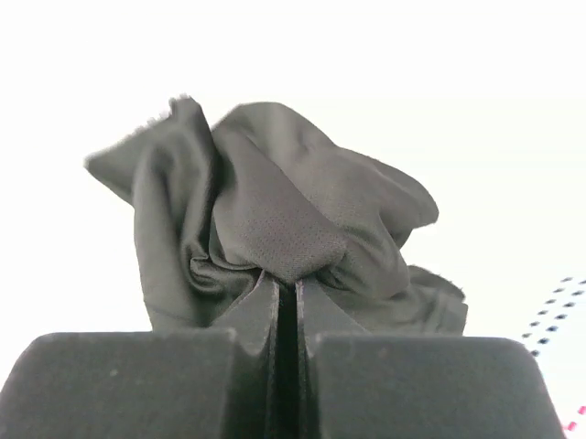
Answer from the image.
Relative to the camera, is point x=457, y=186 nearer than point x=252, y=187?
Answer:
No
Relative to the camera, is point x=248, y=233 nearer than point x=468, y=243?
Answer:
Yes
Relative to the camera, is point x=311, y=50 nearer than point x=153, y=183?
Answer:
No
Range to point x=494, y=255 (centimetres)?
Answer:
28.0
